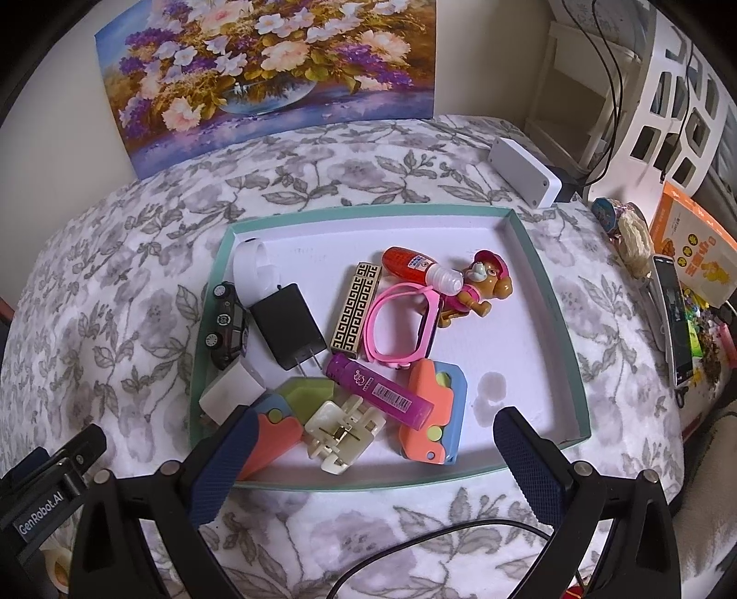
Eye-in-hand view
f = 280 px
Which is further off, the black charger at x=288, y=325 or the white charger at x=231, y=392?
black charger
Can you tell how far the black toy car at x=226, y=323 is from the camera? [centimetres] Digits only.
19.5
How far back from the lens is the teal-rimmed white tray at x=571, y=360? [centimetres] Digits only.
18.6
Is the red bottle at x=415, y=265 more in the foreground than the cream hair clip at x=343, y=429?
No
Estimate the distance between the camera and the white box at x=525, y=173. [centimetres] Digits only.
28.5
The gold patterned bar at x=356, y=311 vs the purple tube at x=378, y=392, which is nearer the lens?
purple tube
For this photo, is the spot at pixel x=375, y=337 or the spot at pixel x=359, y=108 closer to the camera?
spot at pixel x=375, y=337
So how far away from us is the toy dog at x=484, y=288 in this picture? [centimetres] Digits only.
20.8
